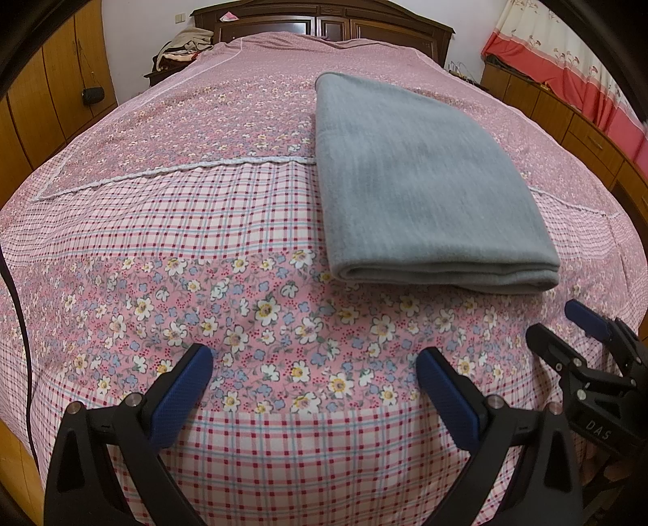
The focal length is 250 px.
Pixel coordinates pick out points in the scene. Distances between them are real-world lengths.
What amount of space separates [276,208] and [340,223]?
5.5cm

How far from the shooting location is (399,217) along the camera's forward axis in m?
0.096

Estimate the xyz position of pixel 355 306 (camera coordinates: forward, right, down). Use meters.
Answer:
(0.108, 0.019, 0.013)

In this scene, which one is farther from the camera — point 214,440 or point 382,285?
point 382,285

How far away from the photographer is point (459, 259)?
88 mm

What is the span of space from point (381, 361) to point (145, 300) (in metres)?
0.114

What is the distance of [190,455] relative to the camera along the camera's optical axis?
0.070 m

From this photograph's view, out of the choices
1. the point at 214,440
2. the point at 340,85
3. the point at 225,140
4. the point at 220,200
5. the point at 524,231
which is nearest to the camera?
the point at 214,440

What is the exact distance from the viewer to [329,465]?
0.241ft

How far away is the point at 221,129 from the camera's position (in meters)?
0.209

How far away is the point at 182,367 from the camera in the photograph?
0.078 meters

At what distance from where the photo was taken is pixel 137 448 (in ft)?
0.128

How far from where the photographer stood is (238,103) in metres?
0.254

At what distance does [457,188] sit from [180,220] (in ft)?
0.519

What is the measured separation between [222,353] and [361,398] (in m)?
0.060

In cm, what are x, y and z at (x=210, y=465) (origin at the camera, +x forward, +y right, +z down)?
(6.9, -3.9, 7.2)

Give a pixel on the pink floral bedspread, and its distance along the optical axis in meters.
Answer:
[203,250], 0.120 meters

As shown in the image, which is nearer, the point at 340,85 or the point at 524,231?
the point at 524,231

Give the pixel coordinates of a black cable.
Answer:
(17, 300)
